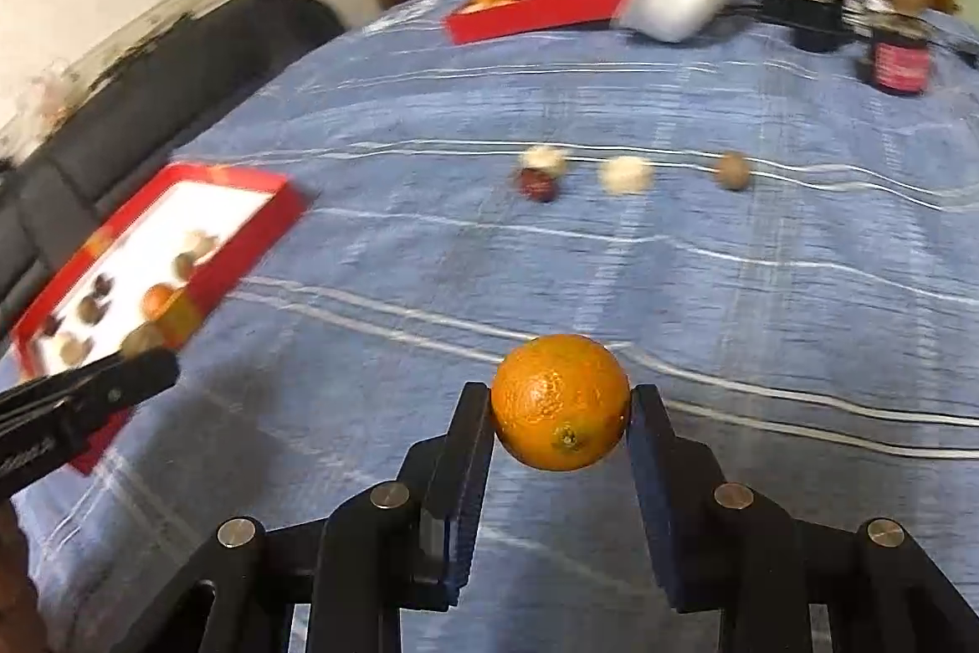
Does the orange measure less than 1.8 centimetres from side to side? no
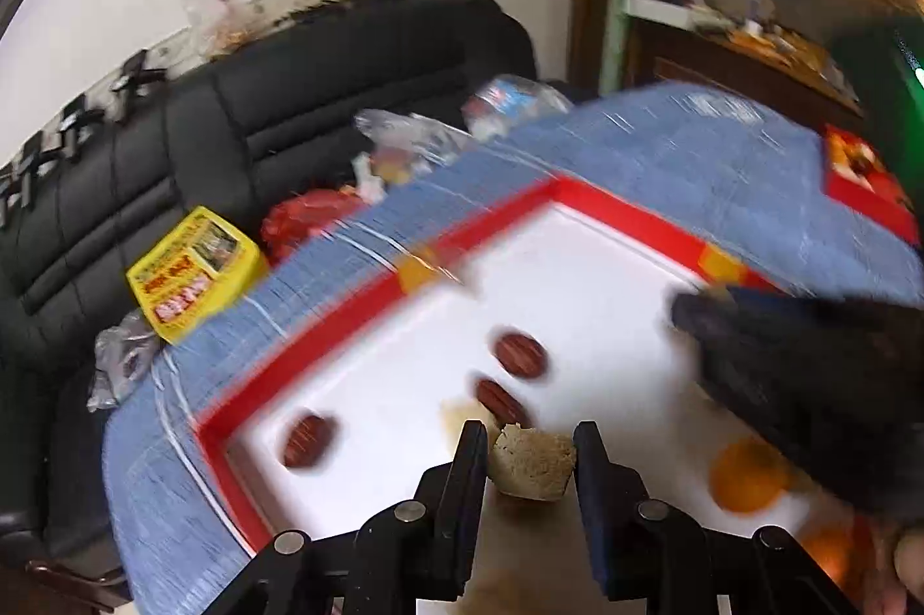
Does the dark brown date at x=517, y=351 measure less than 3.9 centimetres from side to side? yes
